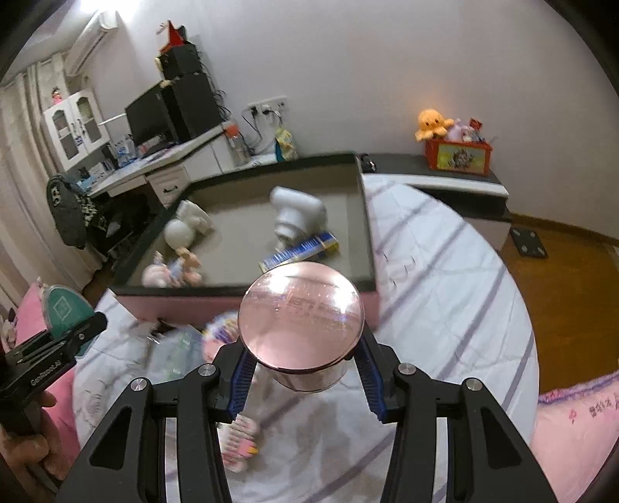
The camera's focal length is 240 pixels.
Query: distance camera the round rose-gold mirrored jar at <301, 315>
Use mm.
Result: 83 millimeters
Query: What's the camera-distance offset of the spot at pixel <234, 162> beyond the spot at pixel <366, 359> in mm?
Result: 1207 millimeters
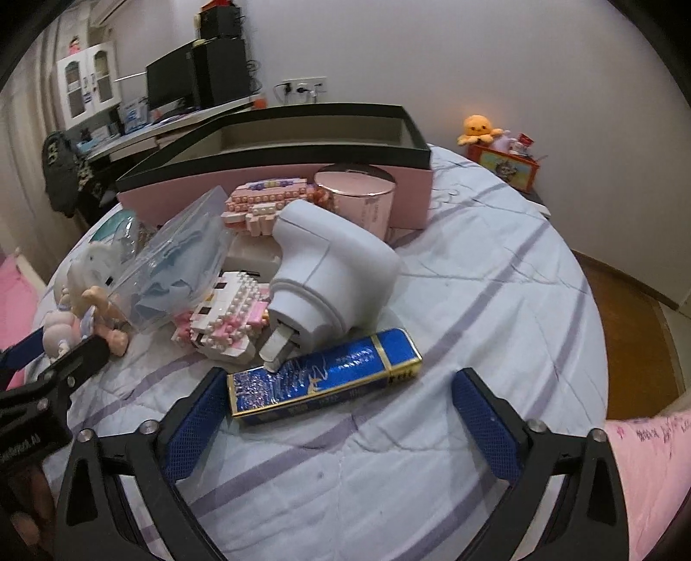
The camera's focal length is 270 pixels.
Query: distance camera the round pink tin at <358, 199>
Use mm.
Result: 126 millimeters
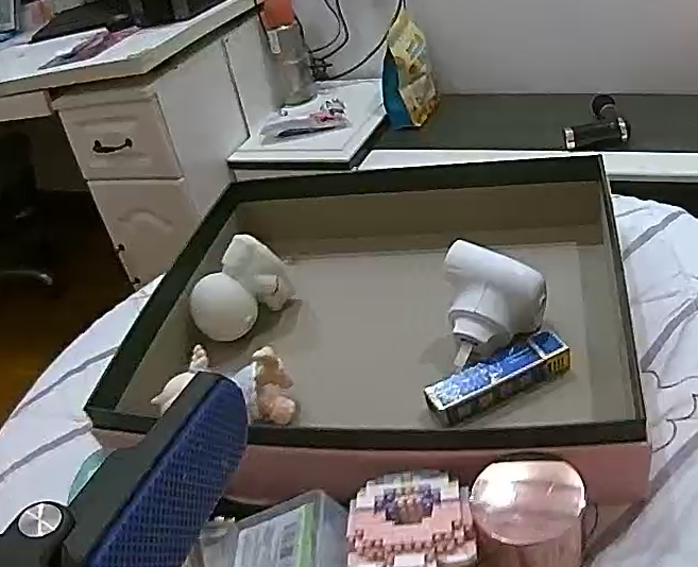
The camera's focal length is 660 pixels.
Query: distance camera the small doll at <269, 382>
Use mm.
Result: 361 millimeters
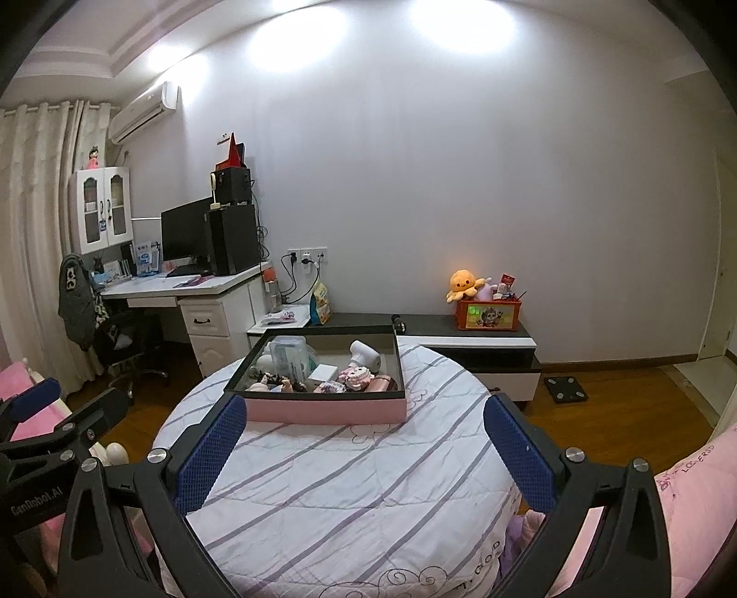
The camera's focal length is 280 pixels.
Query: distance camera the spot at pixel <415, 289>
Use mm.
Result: 1560 millimeters
